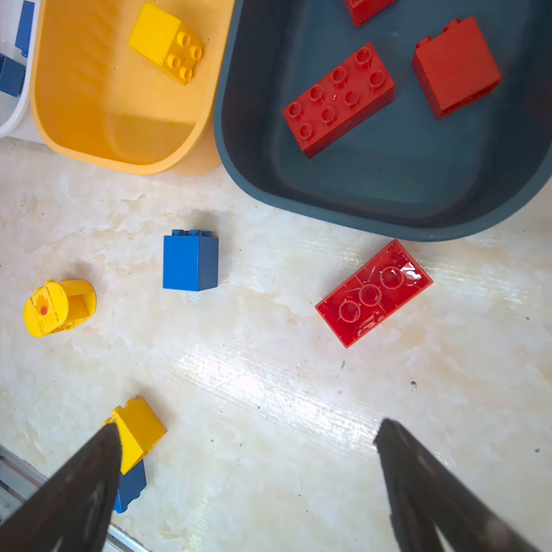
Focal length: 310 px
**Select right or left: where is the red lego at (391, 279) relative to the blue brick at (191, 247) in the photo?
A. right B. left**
A.

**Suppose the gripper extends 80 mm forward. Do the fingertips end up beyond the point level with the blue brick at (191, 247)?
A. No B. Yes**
A.

